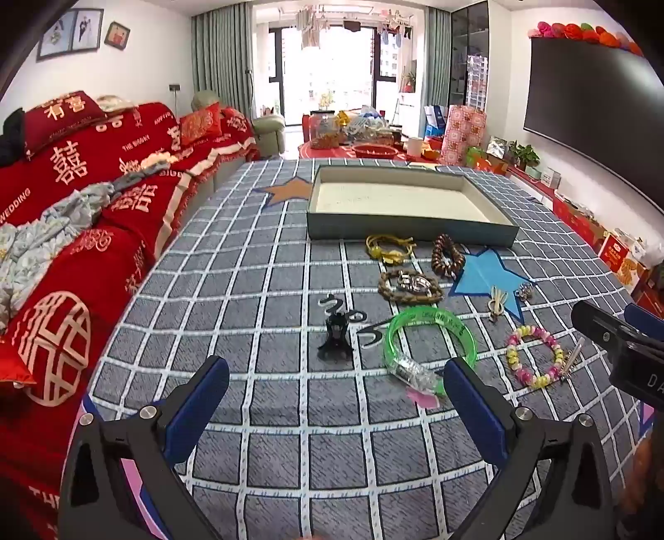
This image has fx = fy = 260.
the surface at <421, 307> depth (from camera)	8.2 in.
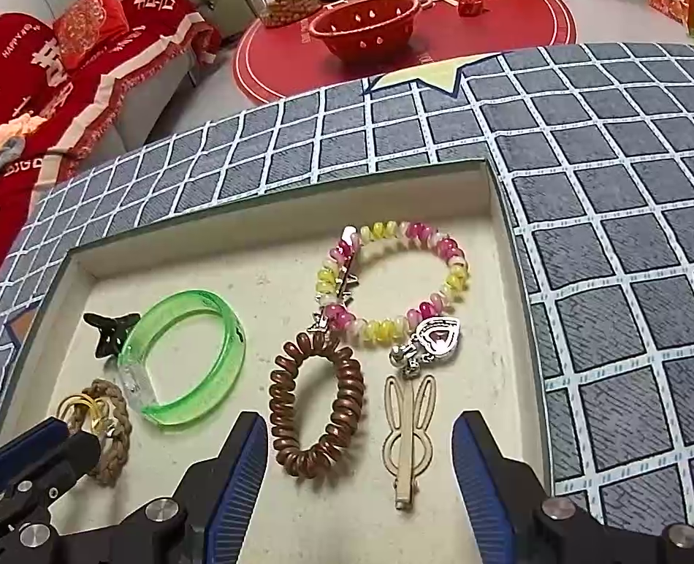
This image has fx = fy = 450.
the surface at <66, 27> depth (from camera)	62.3 in.
